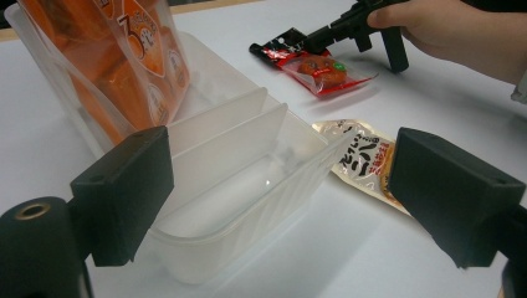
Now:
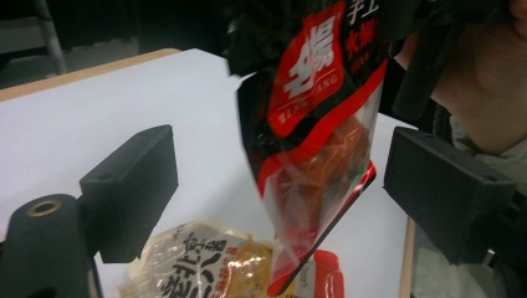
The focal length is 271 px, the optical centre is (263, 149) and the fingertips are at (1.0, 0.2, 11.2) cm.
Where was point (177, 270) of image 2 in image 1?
[347, 148]
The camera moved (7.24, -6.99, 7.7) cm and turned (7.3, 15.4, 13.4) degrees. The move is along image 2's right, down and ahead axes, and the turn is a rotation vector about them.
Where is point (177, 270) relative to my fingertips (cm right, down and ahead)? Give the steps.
Match in image 1: (347, 148)
Lens distortion: small
With the camera's turn undone = (347, 148) rotated by (-7.3, -15.4, -13.4) degrees = (274, 171)
Shift in y = 171 - 270 = -99 px
Pixels from centre = 171 - 149 = 22 px
Depth = (focal length × move down - pixels from centre × move ahead) / shift = (271 × (-6.99) - 22 × 7.7) / (-99) = (-1894.29 - 169.4) / (-99) = -2063.69 / (-99) = 20.8 cm
Right of the camera ≈ -6.7 cm
Down from the camera ≈ 9.4 cm
From the fingertips = (right, down, depth) - fingertips = (-6.7, 9.4, 20.8) - (1.0, 0.2, 11.2) = (-7.7, 9.2, 9.6) cm
Would the fingertips close on that exact spot? no
